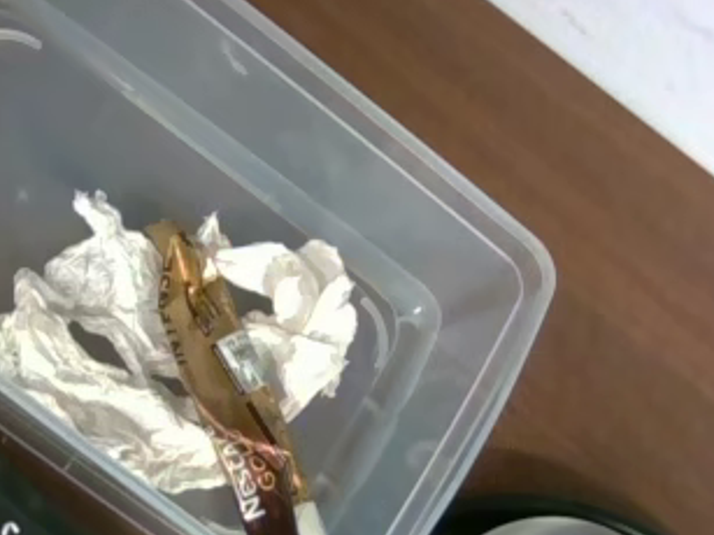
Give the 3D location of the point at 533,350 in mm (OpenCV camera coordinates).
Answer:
(99, 48, 452)

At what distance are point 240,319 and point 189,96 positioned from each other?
12.2 cm

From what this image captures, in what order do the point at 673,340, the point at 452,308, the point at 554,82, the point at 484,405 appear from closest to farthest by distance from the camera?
the point at 484,405 < the point at 452,308 < the point at 673,340 < the point at 554,82

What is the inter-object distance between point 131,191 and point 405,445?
186 mm

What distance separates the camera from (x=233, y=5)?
33.6 centimetres

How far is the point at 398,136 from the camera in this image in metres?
0.342

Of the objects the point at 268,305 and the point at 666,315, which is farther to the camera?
the point at 666,315

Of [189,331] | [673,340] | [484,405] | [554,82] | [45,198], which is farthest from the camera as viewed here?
[554,82]

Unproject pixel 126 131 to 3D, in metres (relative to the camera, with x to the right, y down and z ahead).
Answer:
(-0.122, -0.072, 0.392)

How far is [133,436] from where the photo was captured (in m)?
0.325

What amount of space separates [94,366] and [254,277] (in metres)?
0.089

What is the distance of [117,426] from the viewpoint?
323mm

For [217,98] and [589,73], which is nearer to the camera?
[217,98]

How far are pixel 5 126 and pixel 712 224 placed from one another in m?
0.445

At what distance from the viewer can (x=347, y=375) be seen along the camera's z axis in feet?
1.291

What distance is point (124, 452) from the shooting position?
323mm

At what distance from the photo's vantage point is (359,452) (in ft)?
1.251

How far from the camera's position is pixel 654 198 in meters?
0.529

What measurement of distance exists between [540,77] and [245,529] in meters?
0.352

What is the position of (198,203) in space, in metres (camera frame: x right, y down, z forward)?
(-0.083, -0.034, 0.393)

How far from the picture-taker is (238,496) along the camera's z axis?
12.76 inches

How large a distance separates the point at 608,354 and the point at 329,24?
0.260 metres

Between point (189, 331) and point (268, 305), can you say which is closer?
point (189, 331)
